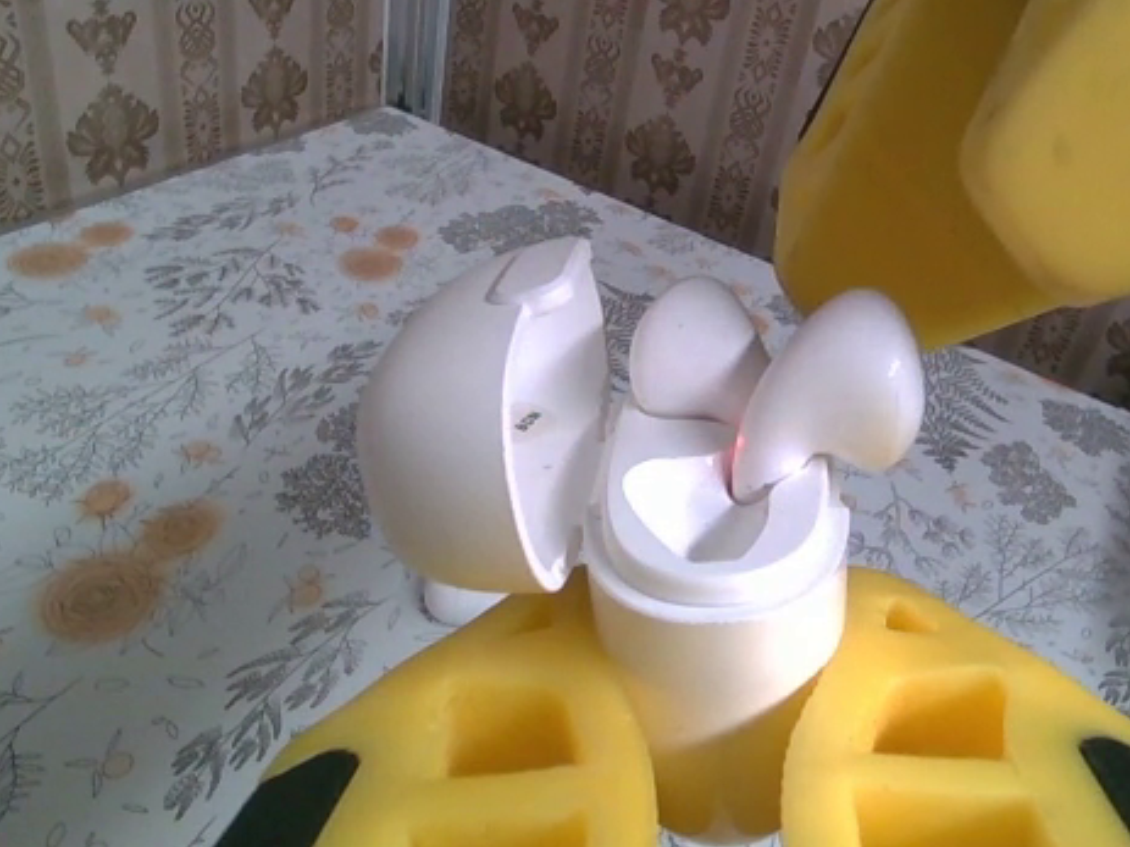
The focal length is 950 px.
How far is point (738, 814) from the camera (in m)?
0.073
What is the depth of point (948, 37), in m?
0.112
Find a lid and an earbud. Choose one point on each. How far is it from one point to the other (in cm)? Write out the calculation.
Lid: pixel (486, 396), depth ≈ 6.5 cm
Earbud: pixel (840, 394), depth ≈ 7.5 cm
Gap in the image plane ≈ 2.6 cm
Depth gap = 7.5 - 6.5 = 1.0 cm
Straight-line distance = √(gap in the image plane² + depth gap²) = √(2.6² + 1.0²) = 2.8 cm
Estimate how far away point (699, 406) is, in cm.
8.6
